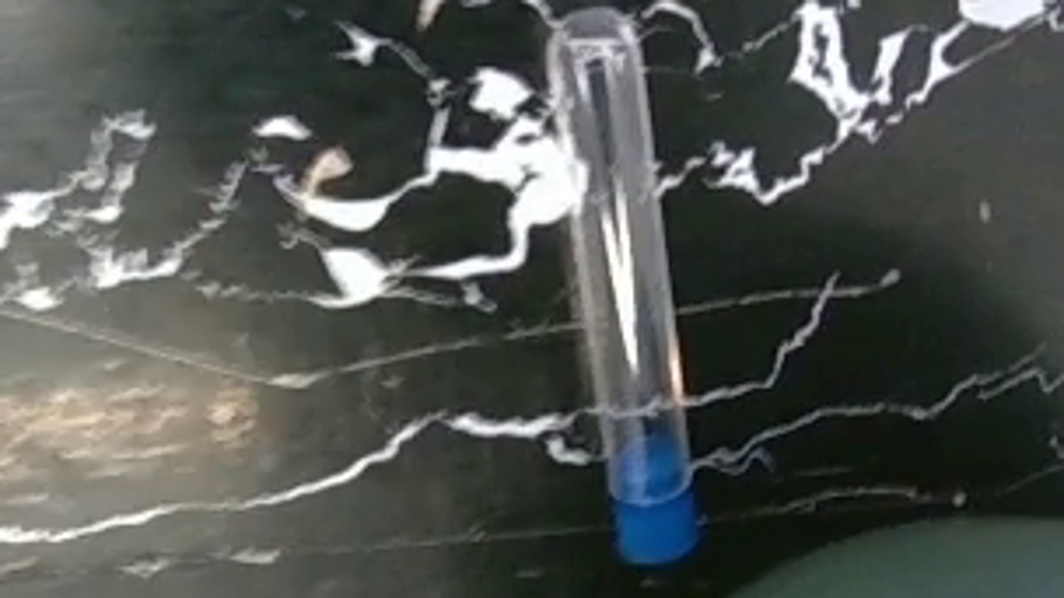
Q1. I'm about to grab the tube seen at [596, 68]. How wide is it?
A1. 1.4 centimeters.

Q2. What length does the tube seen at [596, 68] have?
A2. 8.7 centimeters.

